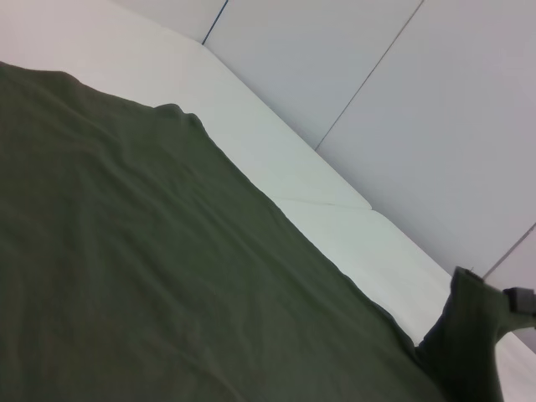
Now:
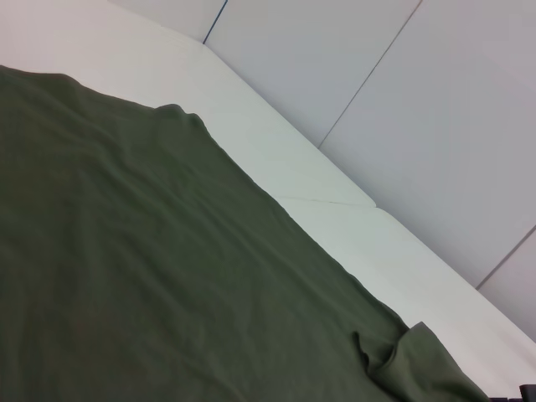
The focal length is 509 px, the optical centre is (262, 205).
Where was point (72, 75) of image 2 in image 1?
[71, 73]
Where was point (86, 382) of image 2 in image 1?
[84, 375]
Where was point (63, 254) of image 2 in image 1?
[62, 249]
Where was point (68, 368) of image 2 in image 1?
[66, 361]
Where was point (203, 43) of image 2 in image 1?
[202, 43]
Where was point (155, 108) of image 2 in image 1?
[154, 107]
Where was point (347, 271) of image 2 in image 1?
[343, 272]
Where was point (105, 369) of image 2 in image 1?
[102, 363]
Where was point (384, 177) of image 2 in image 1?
[380, 180]
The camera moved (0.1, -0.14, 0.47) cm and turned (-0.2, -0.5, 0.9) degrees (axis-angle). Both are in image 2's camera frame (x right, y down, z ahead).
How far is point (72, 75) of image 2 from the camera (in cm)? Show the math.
Match in image 1: (71, 73)
Lens distortion: small
Without the rotation = (71, 73) rotated by (0.2, 0.5, -0.9) degrees = (74, 75)
Parallax in x = 74 - 72 = 2 px, too small to triangulate
Estimated depth: about 57.6 cm
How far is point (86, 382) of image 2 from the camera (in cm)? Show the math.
Match in image 1: (84, 375)
Lens distortion: small
Without the rotation = (84, 375) rotated by (0.2, 0.5, -0.9) degrees = (92, 375)
Parallax in y = 375 - 382 = -7 px, too small to triangulate
Estimated depth: about 25.4 cm
